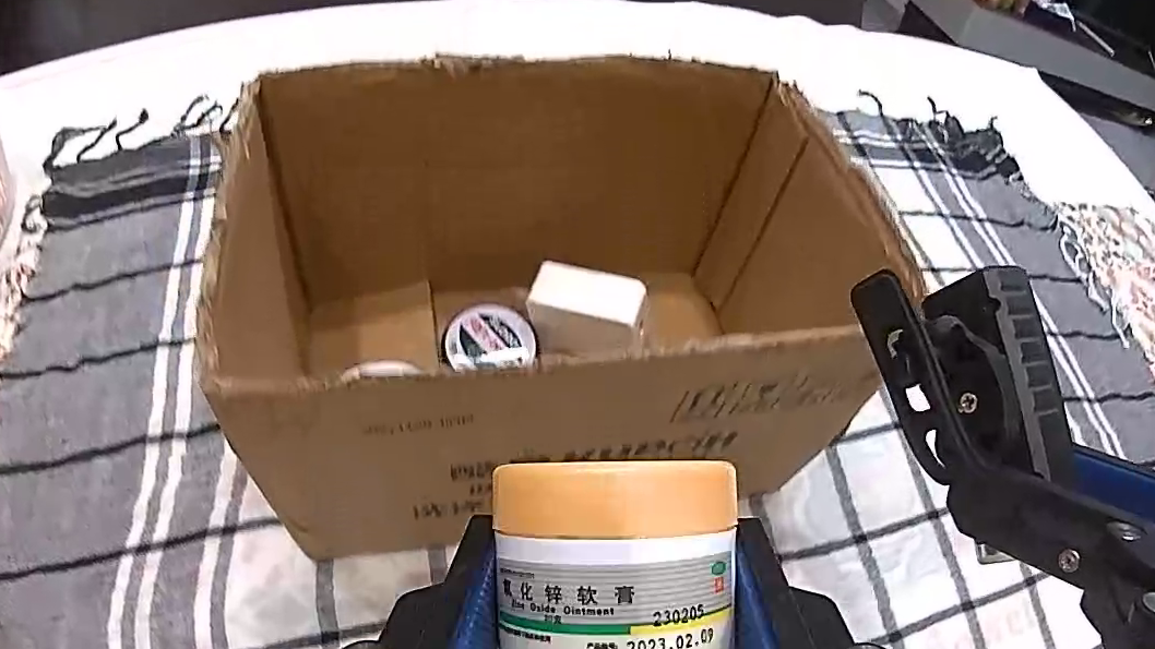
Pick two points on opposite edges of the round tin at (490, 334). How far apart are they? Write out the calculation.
Real span ~ 4.6 cm
Endpoints: (441, 337), (535, 333)
Apparent span = sqrt((535 - 441)**2 + (337 - 333)**2) = 94 px
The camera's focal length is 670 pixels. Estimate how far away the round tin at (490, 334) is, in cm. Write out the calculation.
Distance = focal length * real span / apparent span = 670 * 4.6 / 94 = 32.8 cm
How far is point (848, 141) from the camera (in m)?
0.534
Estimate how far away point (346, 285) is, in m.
0.326
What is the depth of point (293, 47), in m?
0.479
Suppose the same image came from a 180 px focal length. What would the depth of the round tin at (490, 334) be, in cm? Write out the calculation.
Distance = focal length * real span / apparent span = 180 * 4.6 / 94 = 8.8 cm
